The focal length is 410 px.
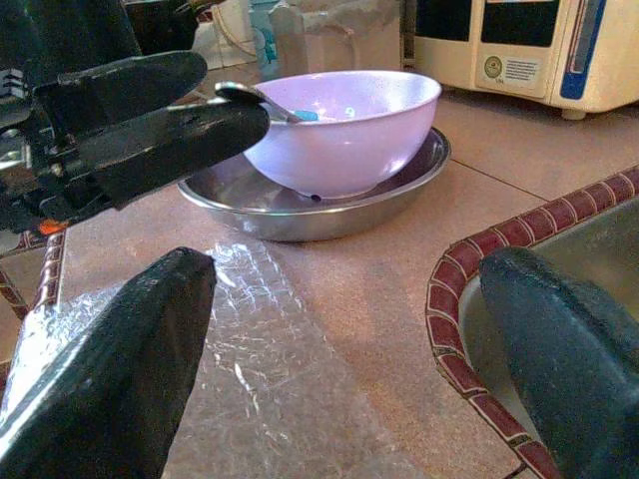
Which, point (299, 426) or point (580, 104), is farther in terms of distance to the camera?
point (580, 104)

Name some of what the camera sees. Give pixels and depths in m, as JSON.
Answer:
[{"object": "sink", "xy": [469, 274], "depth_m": 0.209}]

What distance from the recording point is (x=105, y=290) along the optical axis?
0.223m

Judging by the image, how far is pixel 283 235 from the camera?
229 millimetres

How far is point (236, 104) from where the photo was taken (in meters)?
0.162

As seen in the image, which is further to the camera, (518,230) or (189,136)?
(518,230)

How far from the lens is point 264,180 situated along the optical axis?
0.300m

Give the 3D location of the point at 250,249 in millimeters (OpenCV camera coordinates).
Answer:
(-40, 10, 239)

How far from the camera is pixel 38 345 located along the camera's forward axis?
191 millimetres

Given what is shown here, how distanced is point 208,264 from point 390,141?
0.155 metres

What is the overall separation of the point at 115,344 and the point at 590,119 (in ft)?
1.368

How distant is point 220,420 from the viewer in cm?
14.6

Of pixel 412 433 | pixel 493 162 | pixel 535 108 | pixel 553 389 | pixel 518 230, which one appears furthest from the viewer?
pixel 535 108

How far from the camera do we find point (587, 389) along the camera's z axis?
0.209 feet

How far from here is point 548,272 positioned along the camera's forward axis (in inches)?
3.07

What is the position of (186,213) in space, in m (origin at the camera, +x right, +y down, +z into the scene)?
(-0.094, -0.015, 0.289)

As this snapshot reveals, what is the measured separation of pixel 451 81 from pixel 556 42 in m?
0.118

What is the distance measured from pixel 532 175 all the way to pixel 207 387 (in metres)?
0.251
